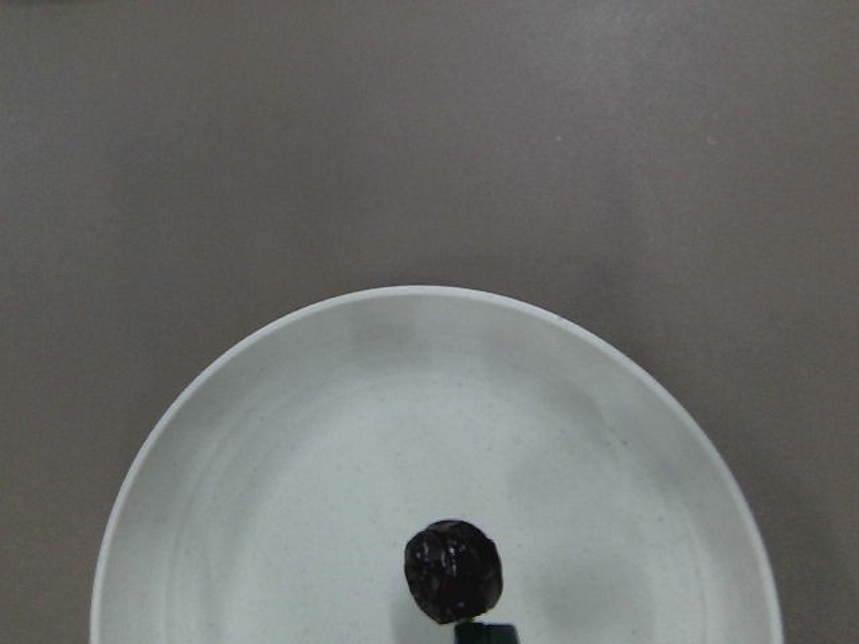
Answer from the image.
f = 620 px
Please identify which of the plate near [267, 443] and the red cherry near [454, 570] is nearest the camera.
red cherry
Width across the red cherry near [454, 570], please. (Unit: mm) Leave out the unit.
25
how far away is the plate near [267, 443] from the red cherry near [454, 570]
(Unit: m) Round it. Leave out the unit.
0.08
